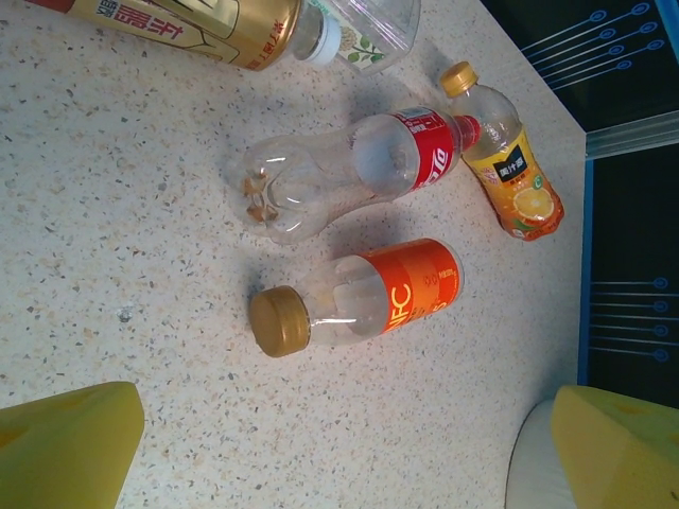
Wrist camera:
Q1. If someone slid the juice bottle near column 508, row 171 farther out on the gripper's same side, would it move left or right as seen by the camera?
A1. right

Q2. If they were matching objects, which would take up more pixels in this wrist-camera shot, the NFC bottle near column 366, row 300 or the juice bottle near column 508, row 171?
A2. the NFC bottle

Q3. With pixel columns counted from the left edge, is the centre column minus the juice bottle near column 508, row 171's column positive or negative?
A3. negative

